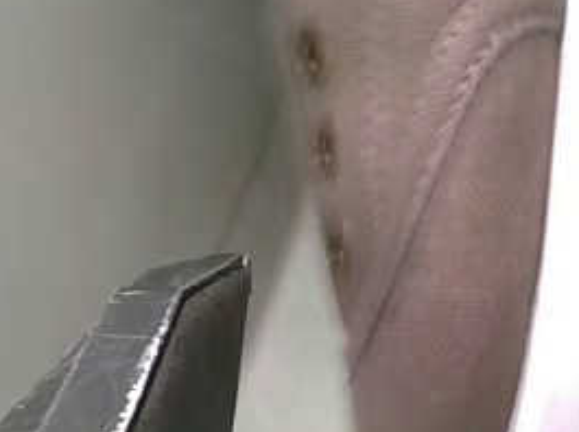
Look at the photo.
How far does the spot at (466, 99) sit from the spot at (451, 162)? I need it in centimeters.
0.8

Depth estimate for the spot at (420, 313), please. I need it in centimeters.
10.9

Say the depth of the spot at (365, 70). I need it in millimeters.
115

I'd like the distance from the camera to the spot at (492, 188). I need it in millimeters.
104

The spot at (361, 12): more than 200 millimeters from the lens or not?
no

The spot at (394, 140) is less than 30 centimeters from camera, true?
yes

